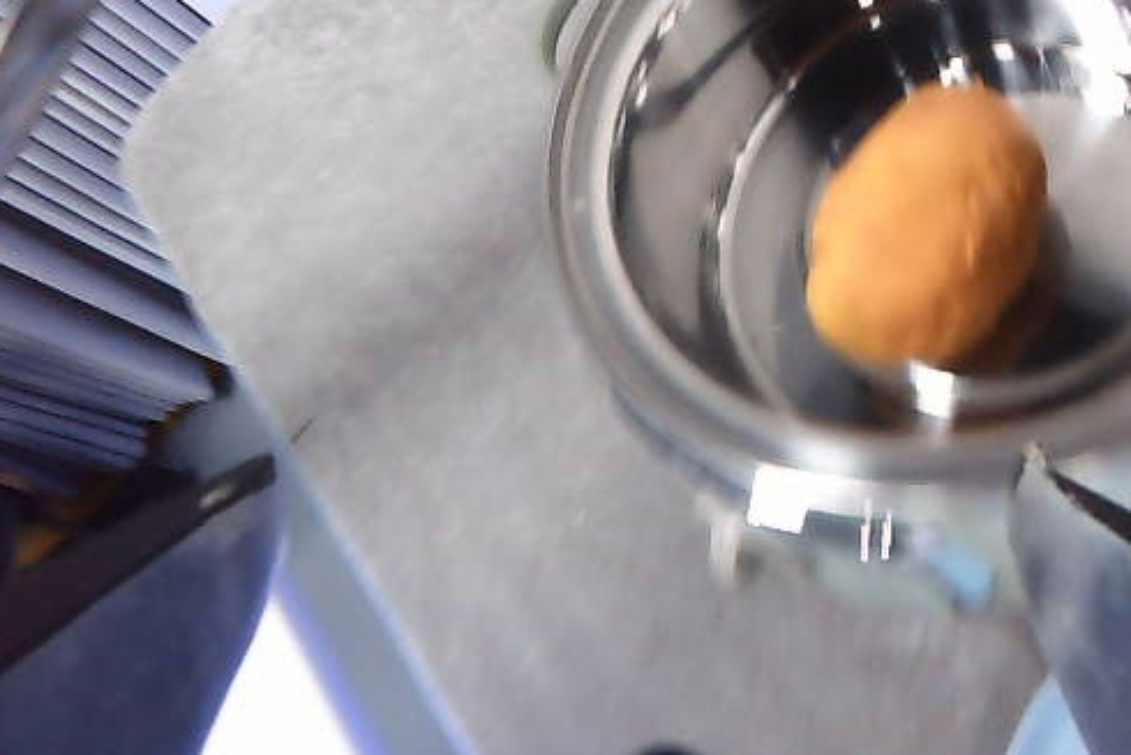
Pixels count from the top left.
- To pick up the golden-brown potato located at (x=926, y=222), how wide is it across, in centimeters?
- Approx. 6.5 cm
